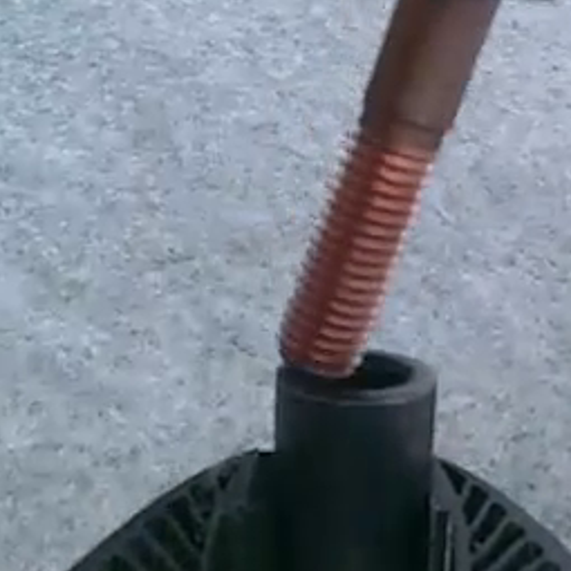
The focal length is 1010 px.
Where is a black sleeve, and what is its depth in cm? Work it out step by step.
Position in the image: (354, 509)
Edges: (272, 513), (428, 520)
Apparent size = sqrt((428 - 272)**2 + (520 - 513)**2) = 156 px
Real size ~ 2.0 cm
Depth = focal length * real size / apparent size = 1010 * 2.0 / 156 = 12.9 cm
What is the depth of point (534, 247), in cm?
40.3
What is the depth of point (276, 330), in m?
0.34
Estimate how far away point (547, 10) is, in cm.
53.5
